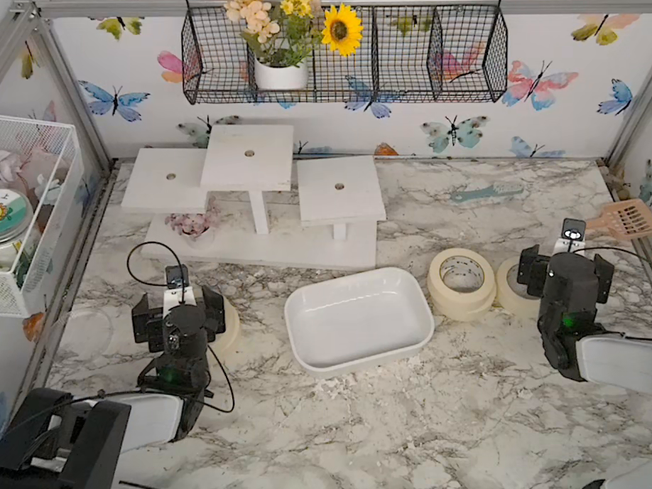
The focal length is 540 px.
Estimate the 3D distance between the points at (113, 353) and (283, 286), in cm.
32.1
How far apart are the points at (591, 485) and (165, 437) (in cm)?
53.7
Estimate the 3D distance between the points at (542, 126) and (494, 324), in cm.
47.3
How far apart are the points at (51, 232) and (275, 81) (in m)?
0.44
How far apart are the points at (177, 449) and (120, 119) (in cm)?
70.6
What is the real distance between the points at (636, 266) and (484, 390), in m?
0.41
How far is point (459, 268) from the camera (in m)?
1.01
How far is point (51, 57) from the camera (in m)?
1.02
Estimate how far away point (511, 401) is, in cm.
88.8
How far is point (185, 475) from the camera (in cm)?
81.7
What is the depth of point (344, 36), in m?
0.84
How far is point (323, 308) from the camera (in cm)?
98.9
